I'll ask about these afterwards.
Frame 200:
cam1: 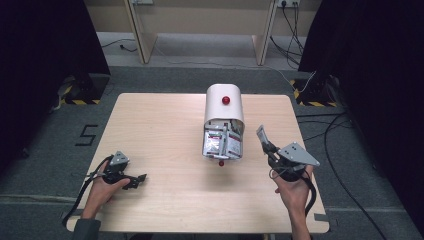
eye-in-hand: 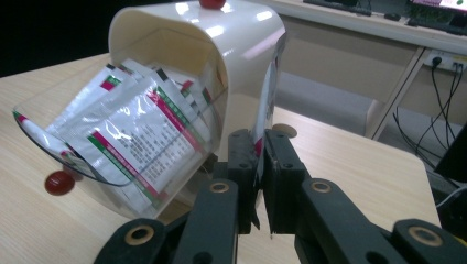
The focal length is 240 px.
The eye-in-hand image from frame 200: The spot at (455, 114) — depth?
4.0 feet
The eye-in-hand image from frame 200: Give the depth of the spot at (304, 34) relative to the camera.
4.5 feet
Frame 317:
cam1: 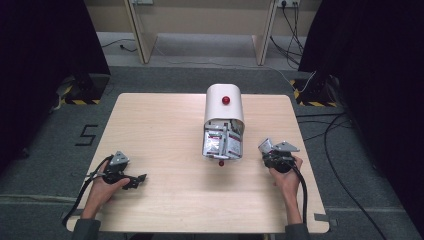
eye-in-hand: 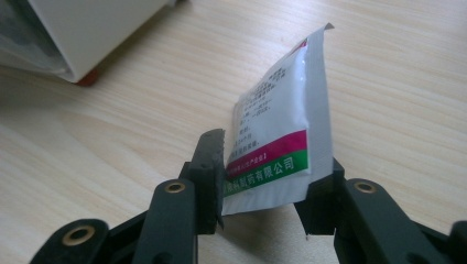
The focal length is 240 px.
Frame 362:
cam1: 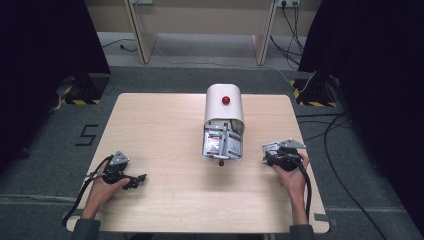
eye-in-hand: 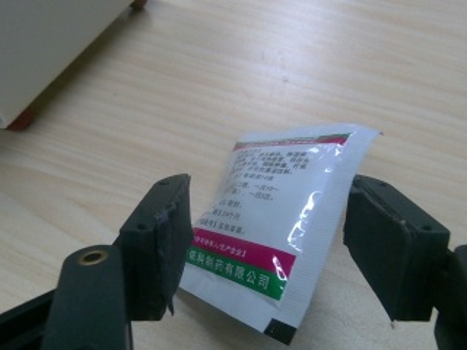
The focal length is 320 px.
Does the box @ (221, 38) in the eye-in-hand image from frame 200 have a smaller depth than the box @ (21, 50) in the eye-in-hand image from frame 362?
No
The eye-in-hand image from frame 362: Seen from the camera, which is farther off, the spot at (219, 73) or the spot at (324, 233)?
The spot at (219, 73)
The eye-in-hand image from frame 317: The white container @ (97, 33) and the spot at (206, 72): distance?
0.2 feet
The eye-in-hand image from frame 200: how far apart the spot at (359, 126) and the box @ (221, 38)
5.7 feet
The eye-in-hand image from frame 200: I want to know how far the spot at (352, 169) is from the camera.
1.3 feet
